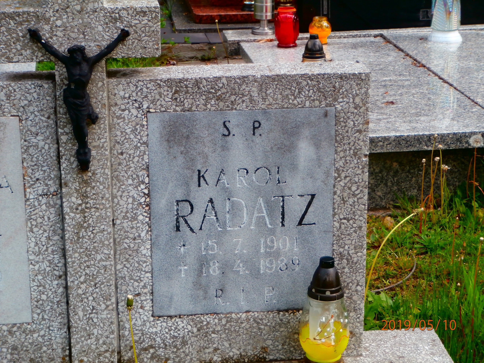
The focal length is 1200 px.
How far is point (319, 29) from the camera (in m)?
4.98
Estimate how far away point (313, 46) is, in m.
4.09
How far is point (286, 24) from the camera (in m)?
4.93
